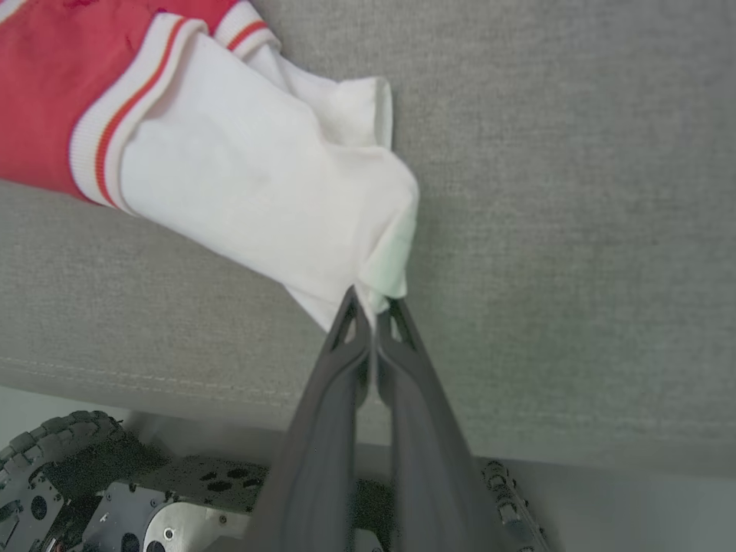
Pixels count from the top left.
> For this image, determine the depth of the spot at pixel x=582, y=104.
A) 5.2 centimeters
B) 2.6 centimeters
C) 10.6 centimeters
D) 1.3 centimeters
C)
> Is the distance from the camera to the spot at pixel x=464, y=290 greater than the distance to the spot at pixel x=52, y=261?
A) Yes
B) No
B)
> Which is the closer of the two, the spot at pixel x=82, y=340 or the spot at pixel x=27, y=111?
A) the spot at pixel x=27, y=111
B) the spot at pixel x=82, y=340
A)
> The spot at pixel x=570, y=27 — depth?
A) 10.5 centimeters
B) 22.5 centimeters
A)
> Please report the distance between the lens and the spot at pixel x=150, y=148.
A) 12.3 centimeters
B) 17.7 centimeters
A)
